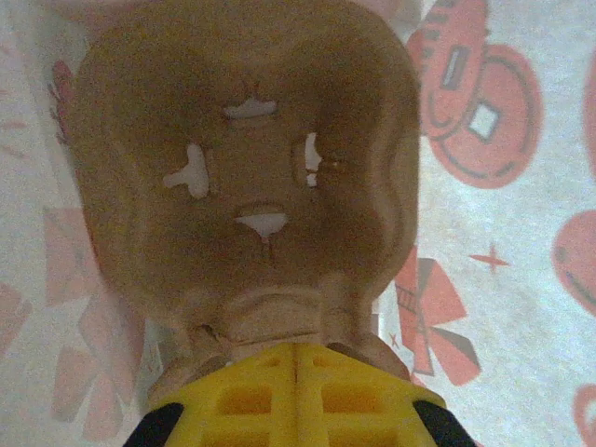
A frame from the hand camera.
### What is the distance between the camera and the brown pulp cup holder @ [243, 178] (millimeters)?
I'd say 124 mm.

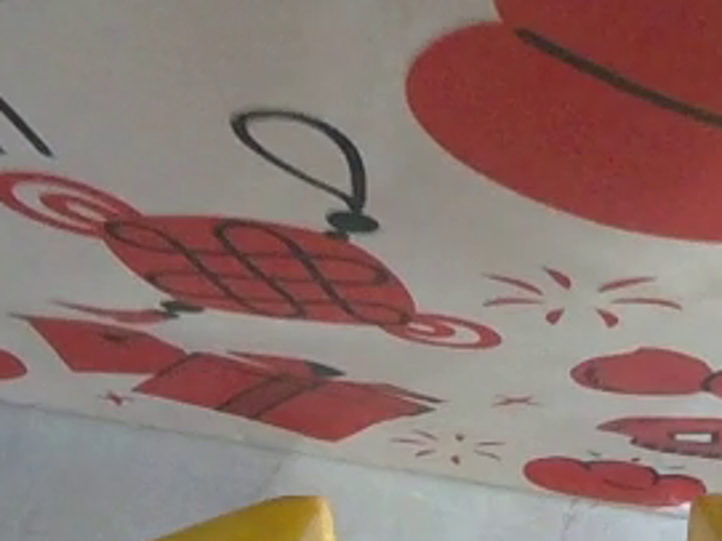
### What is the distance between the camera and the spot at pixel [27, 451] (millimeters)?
I'd say 236 mm.

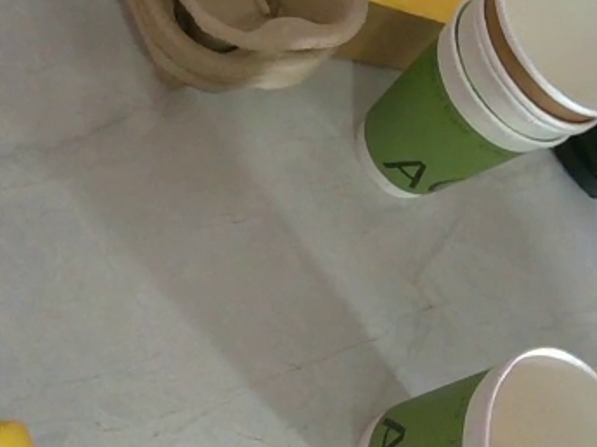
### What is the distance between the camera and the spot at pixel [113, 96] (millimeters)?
I'd say 349 mm.

